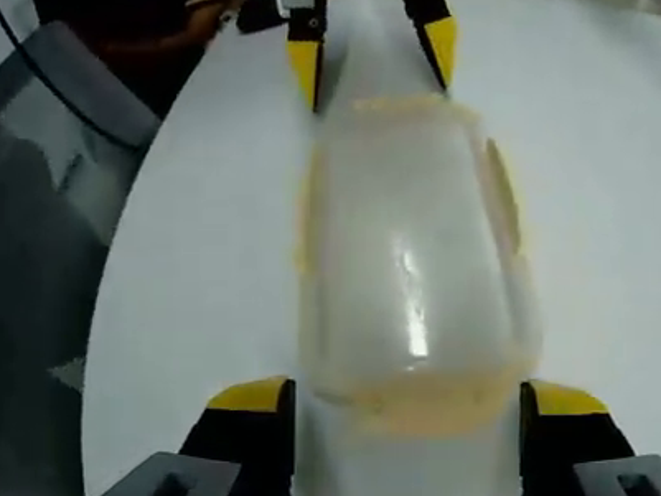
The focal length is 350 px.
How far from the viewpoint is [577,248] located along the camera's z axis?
150 millimetres

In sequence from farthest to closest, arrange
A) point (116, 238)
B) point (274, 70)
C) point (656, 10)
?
point (656, 10) > point (274, 70) > point (116, 238)

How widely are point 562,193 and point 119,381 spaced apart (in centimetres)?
29.0

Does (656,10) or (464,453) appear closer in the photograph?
(464,453)

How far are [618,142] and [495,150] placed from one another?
0.102 metres

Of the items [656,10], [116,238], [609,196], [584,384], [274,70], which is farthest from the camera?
[656,10]

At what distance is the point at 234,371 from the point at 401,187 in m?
0.135

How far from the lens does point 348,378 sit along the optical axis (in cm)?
14.9

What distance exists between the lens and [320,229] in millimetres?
192

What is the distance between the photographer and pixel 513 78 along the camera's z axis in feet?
0.738

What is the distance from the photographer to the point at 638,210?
14.8 centimetres

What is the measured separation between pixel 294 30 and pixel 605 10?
1.430 ft

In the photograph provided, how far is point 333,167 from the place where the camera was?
0.212m

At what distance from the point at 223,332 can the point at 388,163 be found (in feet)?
0.442

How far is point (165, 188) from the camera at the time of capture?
0.246m

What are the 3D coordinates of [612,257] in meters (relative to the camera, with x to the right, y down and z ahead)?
(0.148, 0.007, 0.142)

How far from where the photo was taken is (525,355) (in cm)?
13.3

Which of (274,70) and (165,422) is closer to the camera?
(165,422)

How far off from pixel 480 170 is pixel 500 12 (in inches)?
10.07

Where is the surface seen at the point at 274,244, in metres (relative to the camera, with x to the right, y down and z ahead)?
(-0.032, -0.002, 0.196)

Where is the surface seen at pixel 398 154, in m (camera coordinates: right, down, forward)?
(0.040, -0.058, 0.206)

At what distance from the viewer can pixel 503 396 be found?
128 millimetres

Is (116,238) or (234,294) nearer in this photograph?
(234,294)
